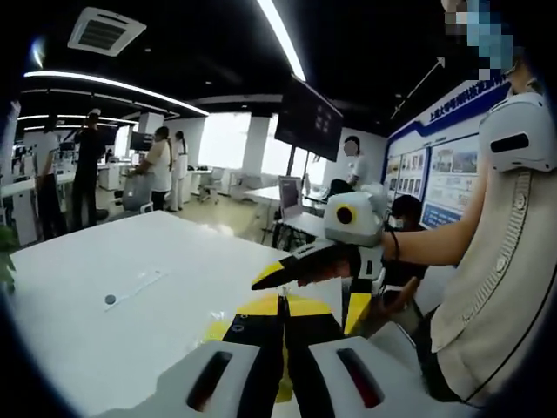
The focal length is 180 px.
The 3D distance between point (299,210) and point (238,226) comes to 2.3 m.
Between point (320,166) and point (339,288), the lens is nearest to point (339,288).
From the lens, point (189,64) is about 2.3 m away.
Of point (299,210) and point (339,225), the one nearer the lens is point (339,225).
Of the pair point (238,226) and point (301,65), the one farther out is point (238,226).
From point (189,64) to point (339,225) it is 3.9 m.
